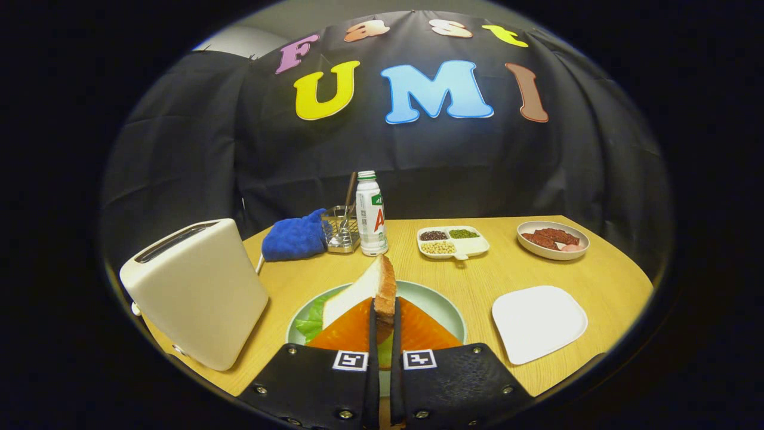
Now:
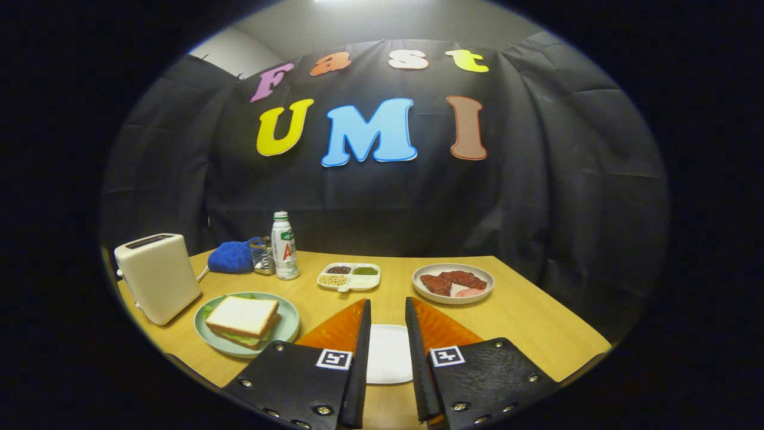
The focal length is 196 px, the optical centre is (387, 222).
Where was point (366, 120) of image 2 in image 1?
[430, 79]
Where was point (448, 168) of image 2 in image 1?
[520, 127]
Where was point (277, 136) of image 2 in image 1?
[321, 99]
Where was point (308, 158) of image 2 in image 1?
[366, 118]
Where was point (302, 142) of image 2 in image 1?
[355, 102]
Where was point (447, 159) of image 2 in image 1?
[518, 120]
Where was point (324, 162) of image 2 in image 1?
[390, 120]
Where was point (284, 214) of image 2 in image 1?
[370, 173]
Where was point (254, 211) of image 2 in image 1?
[304, 182]
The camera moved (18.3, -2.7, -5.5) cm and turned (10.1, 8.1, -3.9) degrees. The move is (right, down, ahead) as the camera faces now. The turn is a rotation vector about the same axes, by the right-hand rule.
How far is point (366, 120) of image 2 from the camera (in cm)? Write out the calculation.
In image 1: (430, 79)
Lens distortion: too large to triangulate
Depth ~ 64.7 cm
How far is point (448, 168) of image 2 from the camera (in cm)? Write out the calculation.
In image 1: (520, 127)
Lens distortion: too large to triangulate
Depth ~ 65.0 cm
